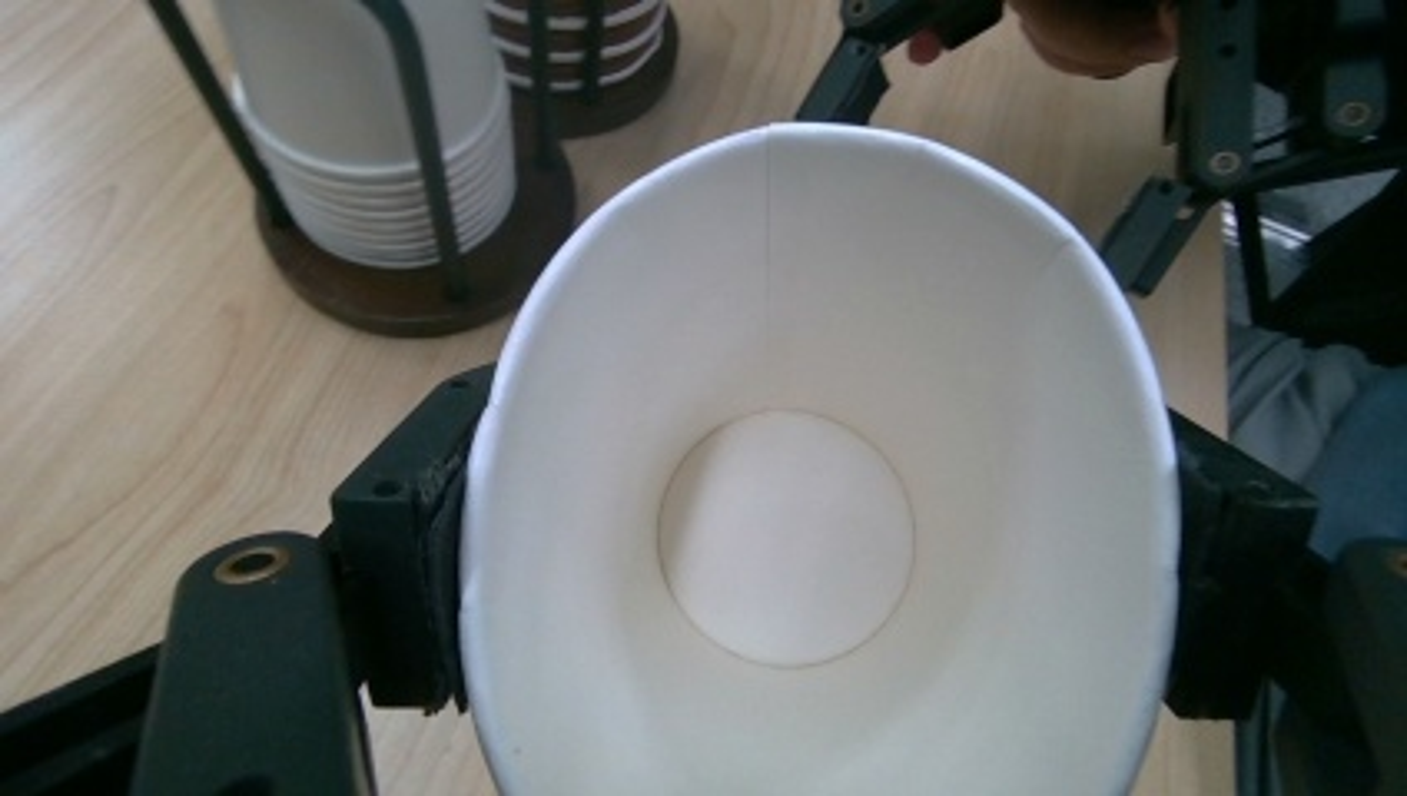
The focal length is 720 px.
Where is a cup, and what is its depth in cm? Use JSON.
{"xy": [798, 499], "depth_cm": 13.4}
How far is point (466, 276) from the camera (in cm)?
22.8
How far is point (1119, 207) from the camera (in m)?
0.325
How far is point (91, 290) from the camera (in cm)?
22.9
